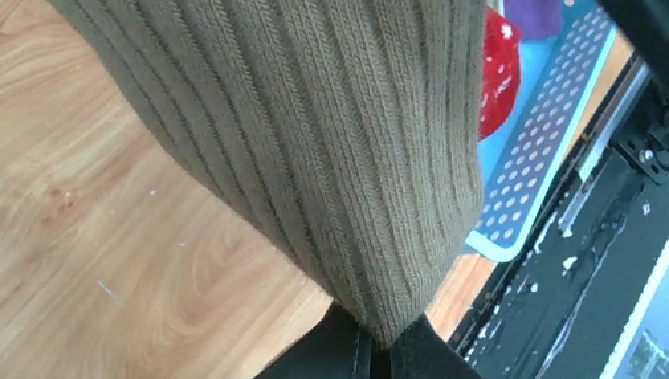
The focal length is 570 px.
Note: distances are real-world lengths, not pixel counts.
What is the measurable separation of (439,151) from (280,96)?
0.028 m

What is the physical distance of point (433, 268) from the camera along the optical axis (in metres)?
0.106

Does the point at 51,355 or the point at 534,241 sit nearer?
the point at 51,355

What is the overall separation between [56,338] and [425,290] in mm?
323

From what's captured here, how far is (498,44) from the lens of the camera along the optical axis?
41.6cm

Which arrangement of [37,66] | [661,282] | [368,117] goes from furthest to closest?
[661,282] → [37,66] → [368,117]

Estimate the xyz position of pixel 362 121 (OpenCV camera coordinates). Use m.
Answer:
(0.004, -0.010, 0.085)

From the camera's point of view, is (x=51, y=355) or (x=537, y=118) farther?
(x=537, y=118)

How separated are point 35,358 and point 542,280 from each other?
38.0cm

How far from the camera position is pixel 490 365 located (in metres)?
0.444

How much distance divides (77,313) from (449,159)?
13.18 inches

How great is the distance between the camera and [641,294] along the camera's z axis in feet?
1.644

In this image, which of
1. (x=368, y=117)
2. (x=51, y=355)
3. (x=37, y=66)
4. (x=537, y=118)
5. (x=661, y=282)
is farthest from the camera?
(x=661, y=282)

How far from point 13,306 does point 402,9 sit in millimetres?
358

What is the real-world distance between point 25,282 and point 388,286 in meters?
0.330

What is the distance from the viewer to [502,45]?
16.45 inches

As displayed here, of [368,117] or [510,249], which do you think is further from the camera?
[510,249]

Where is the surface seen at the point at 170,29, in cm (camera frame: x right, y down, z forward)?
(-2.2, -2.2, 8.2)

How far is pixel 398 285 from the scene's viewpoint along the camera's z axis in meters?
0.101

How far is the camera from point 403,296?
10.3cm

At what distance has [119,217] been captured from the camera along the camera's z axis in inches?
15.21

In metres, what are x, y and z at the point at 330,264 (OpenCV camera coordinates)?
(0.000, 0.013, 0.100)

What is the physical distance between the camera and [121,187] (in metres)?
0.391
